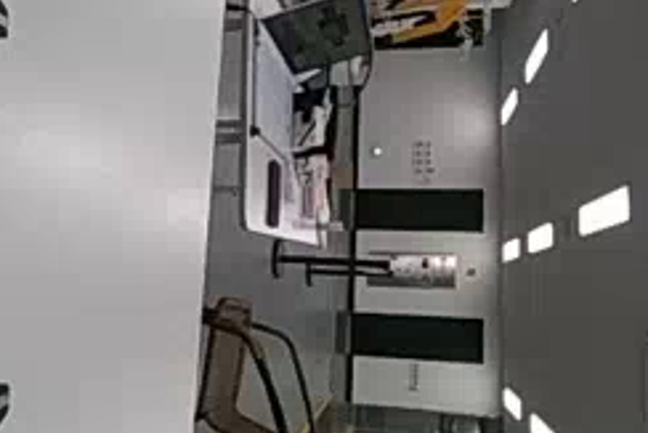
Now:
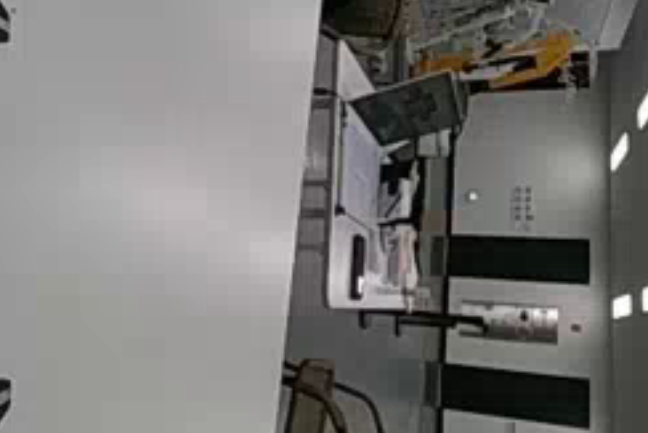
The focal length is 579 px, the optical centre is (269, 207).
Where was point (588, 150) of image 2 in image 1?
[481, 106]
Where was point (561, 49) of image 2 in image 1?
[459, 4]
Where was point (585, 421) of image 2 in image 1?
[479, 356]
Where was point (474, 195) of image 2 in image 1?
[378, 150]
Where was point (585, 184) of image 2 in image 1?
[479, 138]
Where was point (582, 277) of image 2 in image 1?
[477, 225]
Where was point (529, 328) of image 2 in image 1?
[430, 274]
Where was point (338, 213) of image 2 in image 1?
[253, 135]
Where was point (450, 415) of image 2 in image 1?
[359, 361]
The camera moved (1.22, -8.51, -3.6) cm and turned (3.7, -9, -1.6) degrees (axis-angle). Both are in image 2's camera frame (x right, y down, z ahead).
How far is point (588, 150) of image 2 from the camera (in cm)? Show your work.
In image 1: (481, 106)
Lens distortion: small
Without the rotation = (481, 106) rotated by (-3.7, 9, 1.6) degrees = (591, 146)
Disparity in y = 146 − 150 = -4 px, too small to triangulate
Depth by eye ≈ 871.3 cm
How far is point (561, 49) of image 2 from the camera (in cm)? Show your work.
In image 1: (459, 4)
Lens distortion: small
Without the rotation = (459, 4) rotated by (-3.7, 9, 1.6) degrees = (566, 40)
Disparity in y = 40 − 49 = -9 px, too small to triangulate
Depth by eye ≈ 586.4 cm
